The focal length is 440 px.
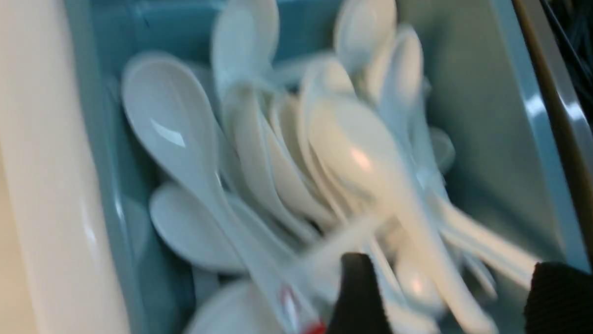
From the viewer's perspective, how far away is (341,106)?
20.2 centimetres

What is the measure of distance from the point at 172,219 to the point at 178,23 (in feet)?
0.43

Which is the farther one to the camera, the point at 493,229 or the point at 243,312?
the point at 493,229

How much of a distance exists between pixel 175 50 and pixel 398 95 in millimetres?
139

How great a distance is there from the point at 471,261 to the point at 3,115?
0.20 meters

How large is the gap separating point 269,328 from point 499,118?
0.17 meters

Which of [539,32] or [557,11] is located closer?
[539,32]

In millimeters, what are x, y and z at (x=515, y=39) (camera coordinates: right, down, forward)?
(116, -68, 239)

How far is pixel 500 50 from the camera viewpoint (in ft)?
0.80

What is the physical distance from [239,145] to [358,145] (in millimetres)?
62

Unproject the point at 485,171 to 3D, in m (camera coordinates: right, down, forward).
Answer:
(0.110, 0.003, 0.259)

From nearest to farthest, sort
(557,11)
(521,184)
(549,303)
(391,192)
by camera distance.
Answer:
(549,303)
(391,192)
(521,184)
(557,11)

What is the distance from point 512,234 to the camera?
248 millimetres

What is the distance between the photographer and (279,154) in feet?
0.69

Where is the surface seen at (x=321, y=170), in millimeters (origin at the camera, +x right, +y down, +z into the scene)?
(12, 2, 208)

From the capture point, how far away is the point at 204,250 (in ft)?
0.68

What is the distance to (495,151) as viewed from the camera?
0.25m

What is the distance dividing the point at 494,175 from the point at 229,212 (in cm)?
15.2

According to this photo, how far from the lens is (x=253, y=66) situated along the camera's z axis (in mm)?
255

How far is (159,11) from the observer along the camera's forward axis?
26.9cm

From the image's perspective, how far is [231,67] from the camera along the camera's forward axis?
24.7cm

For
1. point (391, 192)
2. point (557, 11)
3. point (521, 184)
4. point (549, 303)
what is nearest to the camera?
point (549, 303)

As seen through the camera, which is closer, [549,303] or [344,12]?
[549,303]
